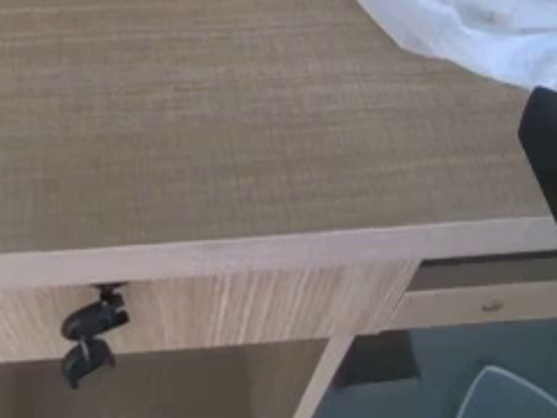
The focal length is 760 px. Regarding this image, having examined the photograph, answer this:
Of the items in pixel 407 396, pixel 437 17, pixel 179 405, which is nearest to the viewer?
pixel 437 17

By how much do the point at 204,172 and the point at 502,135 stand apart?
0.121 metres

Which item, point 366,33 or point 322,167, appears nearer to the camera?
point 322,167

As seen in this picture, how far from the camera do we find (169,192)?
28.4 centimetres

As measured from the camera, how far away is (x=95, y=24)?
1.058 ft

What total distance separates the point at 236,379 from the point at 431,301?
47.4 cm

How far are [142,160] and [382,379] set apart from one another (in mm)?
734

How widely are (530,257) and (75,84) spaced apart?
21.3cm

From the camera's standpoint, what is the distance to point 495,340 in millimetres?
1019

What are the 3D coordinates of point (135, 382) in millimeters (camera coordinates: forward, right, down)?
(808, -154, 186)

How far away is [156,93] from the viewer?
0.307 metres

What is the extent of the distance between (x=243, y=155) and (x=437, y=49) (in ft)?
0.299

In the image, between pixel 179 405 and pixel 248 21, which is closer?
pixel 248 21

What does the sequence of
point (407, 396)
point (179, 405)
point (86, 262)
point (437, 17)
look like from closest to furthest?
point (86, 262)
point (437, 17)
point (179, 405)
point (407, 396)

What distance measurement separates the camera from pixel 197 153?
29.5cm

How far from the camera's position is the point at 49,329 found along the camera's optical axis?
354 millimetres

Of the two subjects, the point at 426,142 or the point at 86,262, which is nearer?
the point at 86,262

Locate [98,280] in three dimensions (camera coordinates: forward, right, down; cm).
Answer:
(28.8, -7.0, 2.8)

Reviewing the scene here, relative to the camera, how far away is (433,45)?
316 mm

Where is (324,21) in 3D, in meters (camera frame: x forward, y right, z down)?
(0.340, 0.020, -0.083)

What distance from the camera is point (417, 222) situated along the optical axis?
0.293 metres

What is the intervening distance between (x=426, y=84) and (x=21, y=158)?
170mm

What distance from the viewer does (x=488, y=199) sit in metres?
0.302
